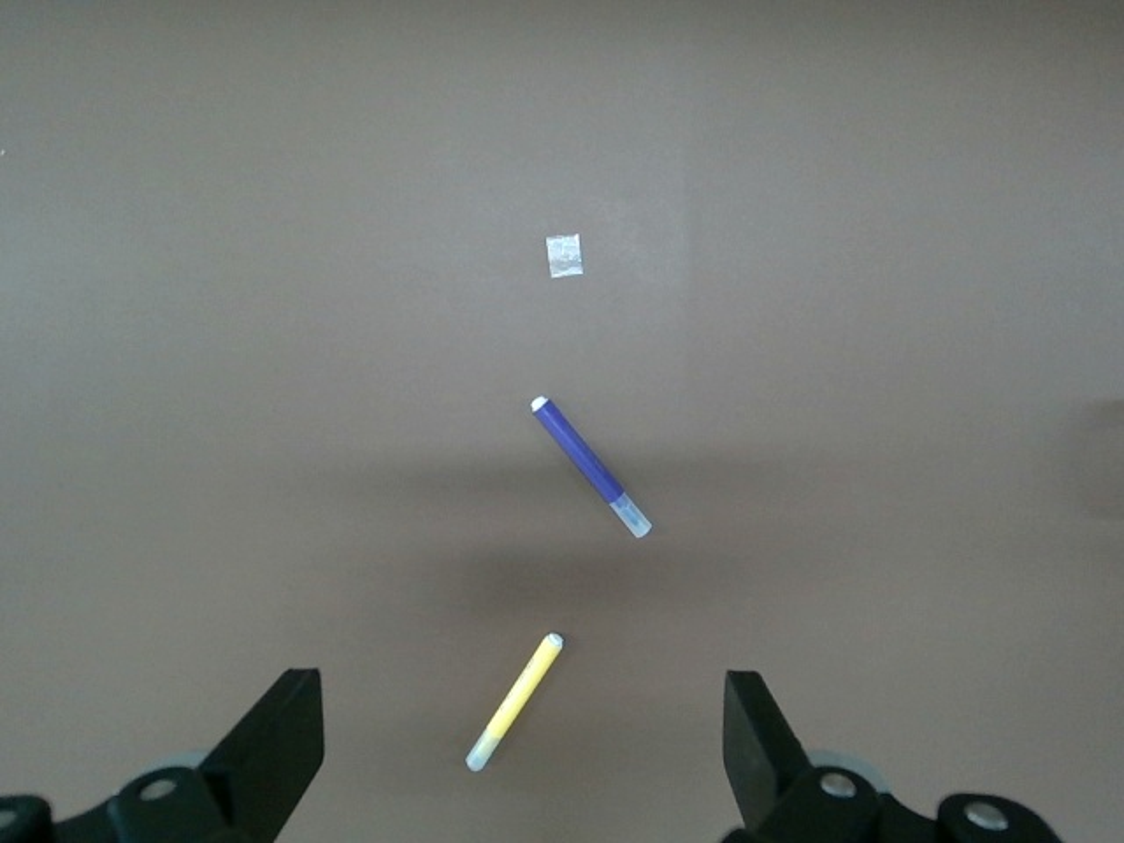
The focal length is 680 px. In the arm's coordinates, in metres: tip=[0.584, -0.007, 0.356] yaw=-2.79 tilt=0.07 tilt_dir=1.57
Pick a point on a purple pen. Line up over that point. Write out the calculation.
Purple pen: pixel (545, 408)
Spot straight below the gripper: (566, 437)
Gap right in the image ≈ -0.016 m
Gap up in the image ≈ 0.022 m
Image right, in the arm's axes = (cos(yaw), sin(yaw)) = (cos(-2.79), sin(-2.79)) = (-0.939, -0.344)
Image up, in the arm's axes = (-sin(yaw), cos(yaw)) = (0.344, -0.939)
Move = gap right × image right + gap up × image up = -0.016 × (-0.939, -0.344) + 0.022 × (0.344, -0.939) = (0.023, -0.015) m
Goal = tip + move = (0.584, -0.007) + (0.023, -0.015) = (0.607, -0.022) m
Distance to move = √(0.023² + (-0.015)²) = 0.027 m
Lined up to begin with (within 0.02 m)? 0.027 ≥ 0.02, so no
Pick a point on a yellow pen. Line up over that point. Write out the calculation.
Yellow pen: pixel (548, 650)
Spot straight below the gripper: (566, 437)
Gap right in the image ≈ -0.016 m
Gap up in the image ≈ -0.170 m
Image right, in the arm's axes = (cos(yaw), sin(yaw)) = (cos(-2.79), sin(-2.79)) = (-0.939, -0.344)
Image up, in the arm's axes = (-sin(yaw), cos(yaw)) = (0.344, -0.939)
Move = gap right × image right + gap up × image up = -0.016 × (-0.939, -0.344) + (-0.170) × (0.344, -0.939) = (-0.043, 0.165) m
Goal = tip + move = (0.584, -0.007) + (-0.043, 0.165) = (0.541, 0.158) m
Distance to move = √((-0.043)² + 0.165²) = 0.171 m
Lined up to begin with (within 0.02 m)? 0.171 ≥ 0.02, so no
